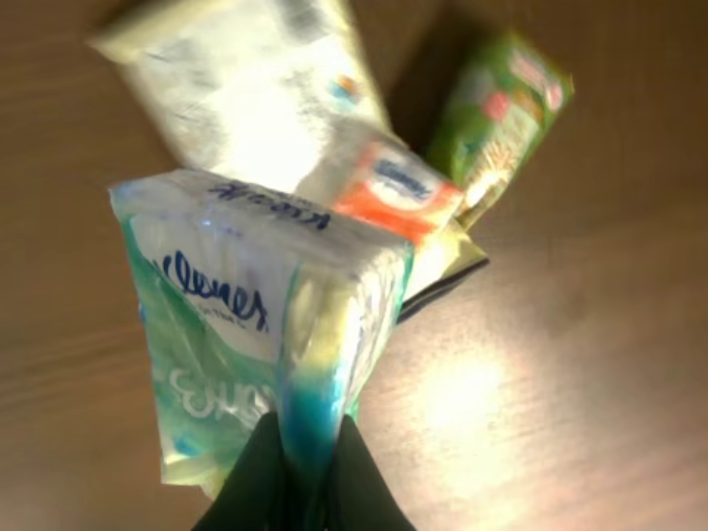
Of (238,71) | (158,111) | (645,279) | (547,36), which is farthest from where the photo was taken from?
(645,279)

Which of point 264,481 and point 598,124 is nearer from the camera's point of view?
point 264,481

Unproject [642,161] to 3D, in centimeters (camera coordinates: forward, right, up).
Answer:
(37.7, 21.2, 7.7)

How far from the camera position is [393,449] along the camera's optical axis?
377 mm

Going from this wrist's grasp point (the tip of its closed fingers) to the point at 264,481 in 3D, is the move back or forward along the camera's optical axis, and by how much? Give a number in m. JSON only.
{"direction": "back", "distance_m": 0.028}

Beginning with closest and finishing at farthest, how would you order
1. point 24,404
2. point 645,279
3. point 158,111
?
point 158,111 → point 24,404 → point 645,279

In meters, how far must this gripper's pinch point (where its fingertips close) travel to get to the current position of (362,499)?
0.03

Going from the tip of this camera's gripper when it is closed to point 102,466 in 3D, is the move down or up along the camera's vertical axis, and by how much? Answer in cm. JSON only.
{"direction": "down", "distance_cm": 10.7}

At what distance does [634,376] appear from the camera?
424 mm

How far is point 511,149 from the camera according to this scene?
0.28 m

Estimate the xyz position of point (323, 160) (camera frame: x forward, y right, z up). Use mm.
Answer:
(259, -17, 57)

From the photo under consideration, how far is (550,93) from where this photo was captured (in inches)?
11.41

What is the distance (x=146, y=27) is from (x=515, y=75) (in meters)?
0.20

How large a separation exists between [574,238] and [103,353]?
346mm

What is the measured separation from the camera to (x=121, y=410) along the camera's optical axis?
12.27 inches

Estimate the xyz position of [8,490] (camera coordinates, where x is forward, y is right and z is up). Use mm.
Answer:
(302, -237, -154)

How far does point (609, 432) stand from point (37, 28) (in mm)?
516

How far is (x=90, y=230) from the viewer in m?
0.28

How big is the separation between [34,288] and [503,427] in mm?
361

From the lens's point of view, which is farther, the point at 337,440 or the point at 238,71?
the point at 238,71

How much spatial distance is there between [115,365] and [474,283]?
258mm

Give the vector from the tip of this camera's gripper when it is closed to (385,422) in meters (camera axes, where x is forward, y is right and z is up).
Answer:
(0.275, 0.033, -0.085)

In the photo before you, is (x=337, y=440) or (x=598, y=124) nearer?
(x=337, y=440)

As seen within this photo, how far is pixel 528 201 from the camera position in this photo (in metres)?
0.36

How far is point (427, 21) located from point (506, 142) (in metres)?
0.10

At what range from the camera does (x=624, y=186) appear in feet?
1.24

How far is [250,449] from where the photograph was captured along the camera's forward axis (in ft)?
0.25
